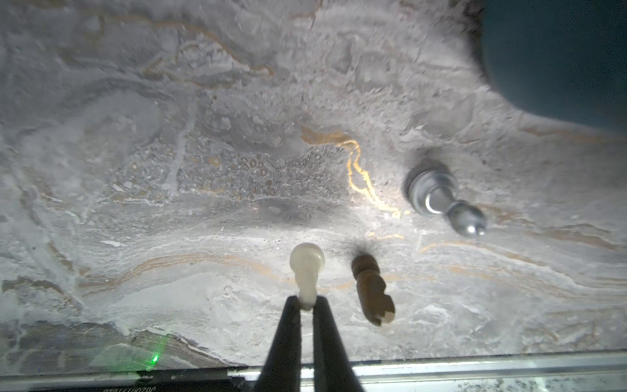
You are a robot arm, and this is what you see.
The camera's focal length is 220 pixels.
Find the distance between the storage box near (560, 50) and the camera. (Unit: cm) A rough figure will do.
6 cm.
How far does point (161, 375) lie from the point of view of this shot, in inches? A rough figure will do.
7 in.
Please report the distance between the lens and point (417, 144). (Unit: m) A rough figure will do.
0.11 m.
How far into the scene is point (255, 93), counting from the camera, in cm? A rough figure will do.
11 cm.
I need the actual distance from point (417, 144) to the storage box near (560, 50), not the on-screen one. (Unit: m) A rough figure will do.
0.06 m.
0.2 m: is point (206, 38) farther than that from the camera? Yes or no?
No.
